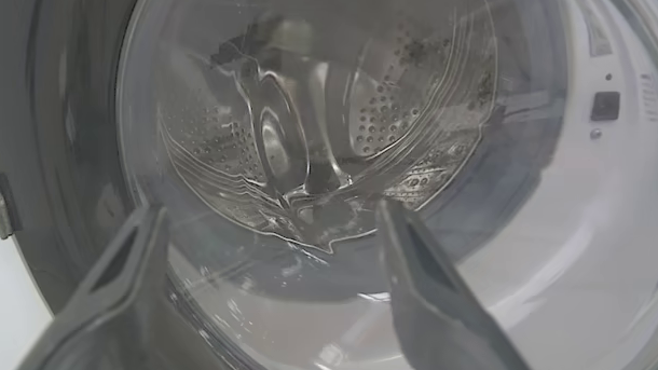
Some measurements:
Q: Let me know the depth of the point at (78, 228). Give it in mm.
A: 352 mm
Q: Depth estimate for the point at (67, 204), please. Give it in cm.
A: 34.7 cm
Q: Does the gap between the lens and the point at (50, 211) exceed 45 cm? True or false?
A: False
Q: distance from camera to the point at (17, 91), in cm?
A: 31.2 cm
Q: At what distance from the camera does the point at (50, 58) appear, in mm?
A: 309 mm
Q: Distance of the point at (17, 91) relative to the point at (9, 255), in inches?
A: 5.6 in
